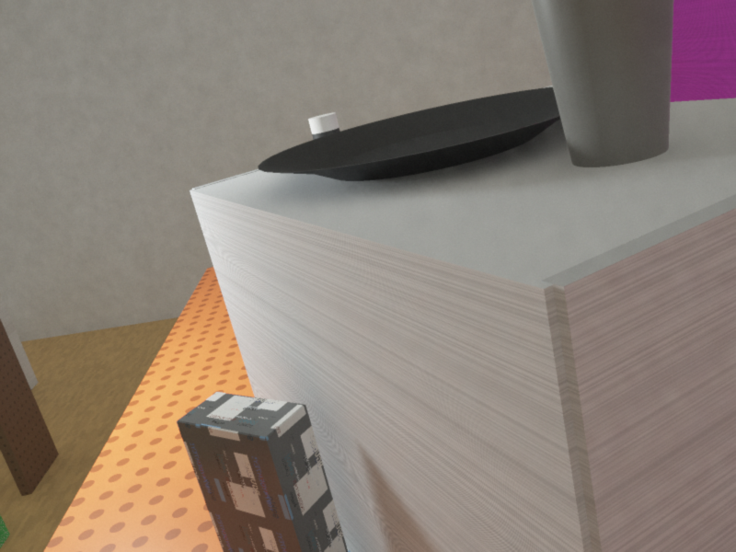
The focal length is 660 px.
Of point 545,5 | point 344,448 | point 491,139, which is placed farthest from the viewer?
point 344,448

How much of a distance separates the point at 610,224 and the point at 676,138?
0.142 m

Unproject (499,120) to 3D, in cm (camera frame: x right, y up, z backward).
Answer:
(10.4, 12.4, -52.6)

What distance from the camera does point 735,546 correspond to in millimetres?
259

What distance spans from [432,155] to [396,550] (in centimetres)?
24.4

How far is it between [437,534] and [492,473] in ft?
0.313

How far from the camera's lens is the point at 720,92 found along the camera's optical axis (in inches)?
41.53

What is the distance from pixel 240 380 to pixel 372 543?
457mm

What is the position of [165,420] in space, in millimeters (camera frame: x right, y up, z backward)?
(-250, -178, -817)

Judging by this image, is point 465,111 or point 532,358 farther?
point 465,111

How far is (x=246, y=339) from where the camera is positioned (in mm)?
598

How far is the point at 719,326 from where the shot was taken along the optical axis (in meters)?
0.230

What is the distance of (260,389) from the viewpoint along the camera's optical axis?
2.028 ft

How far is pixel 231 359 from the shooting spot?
956mm

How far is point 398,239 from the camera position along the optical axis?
28.2 centimetres

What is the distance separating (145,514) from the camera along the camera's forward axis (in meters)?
0.637

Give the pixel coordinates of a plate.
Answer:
(423, 138)
